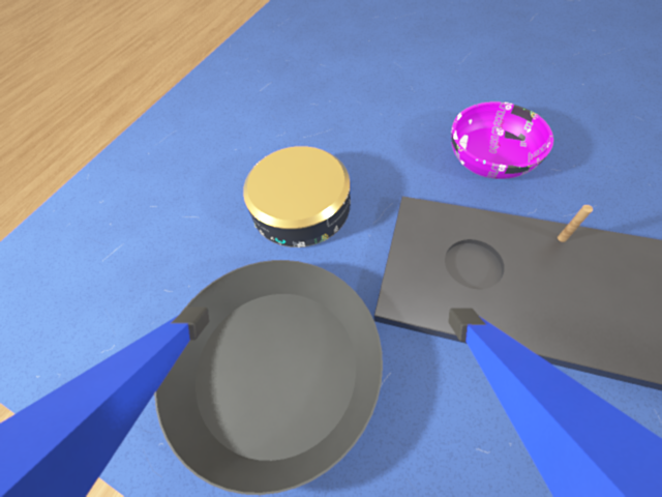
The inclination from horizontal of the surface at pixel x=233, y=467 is 56 degrees.
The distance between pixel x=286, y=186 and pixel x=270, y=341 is 12 centimeters.
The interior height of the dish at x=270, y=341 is 2 centimeters.
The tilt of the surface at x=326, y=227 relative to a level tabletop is 90 degrees.
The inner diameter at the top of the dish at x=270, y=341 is 14 centimeters.
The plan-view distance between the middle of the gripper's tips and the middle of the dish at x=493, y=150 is 24 centimeters.
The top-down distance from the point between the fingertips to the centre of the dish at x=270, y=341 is 4 centimeters.
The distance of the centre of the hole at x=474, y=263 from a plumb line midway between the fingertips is 12 centimeters.
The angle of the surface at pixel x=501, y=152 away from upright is 90 degrees.
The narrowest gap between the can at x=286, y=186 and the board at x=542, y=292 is 4 centimeters.
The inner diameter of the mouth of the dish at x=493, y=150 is 8 centimeters.
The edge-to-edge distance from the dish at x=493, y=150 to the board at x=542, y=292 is 3 centimeters.
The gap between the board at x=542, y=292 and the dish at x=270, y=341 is 1 centimeter.
